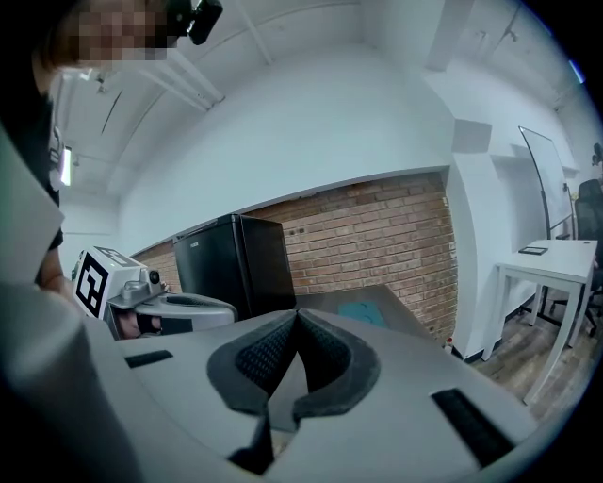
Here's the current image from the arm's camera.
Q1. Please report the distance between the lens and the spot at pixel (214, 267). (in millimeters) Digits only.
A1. 446

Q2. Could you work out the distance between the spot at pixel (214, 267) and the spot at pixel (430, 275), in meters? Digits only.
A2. 1.208

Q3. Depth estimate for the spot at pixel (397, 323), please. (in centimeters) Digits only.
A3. 41.3

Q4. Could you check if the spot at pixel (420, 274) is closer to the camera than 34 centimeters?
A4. No.

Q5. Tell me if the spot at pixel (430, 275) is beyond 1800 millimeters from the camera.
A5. No.

